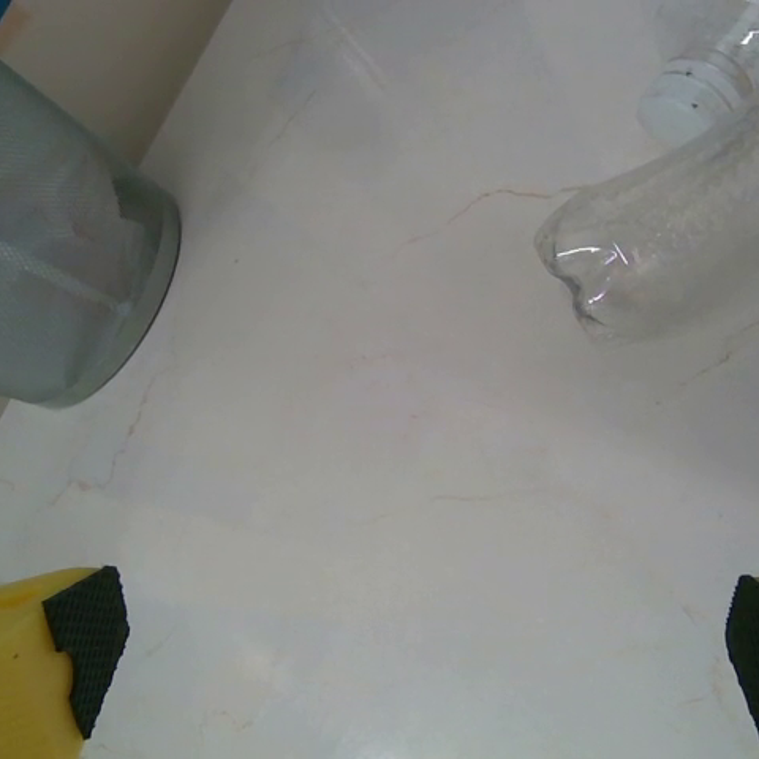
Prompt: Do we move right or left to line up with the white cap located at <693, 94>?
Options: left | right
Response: right

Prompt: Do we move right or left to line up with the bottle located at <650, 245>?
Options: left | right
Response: right

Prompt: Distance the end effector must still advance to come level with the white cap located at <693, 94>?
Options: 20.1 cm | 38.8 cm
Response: 20.1 cm

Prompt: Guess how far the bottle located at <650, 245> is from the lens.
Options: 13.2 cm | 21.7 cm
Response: 21.7 cm

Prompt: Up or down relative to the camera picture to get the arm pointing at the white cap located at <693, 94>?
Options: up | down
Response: up

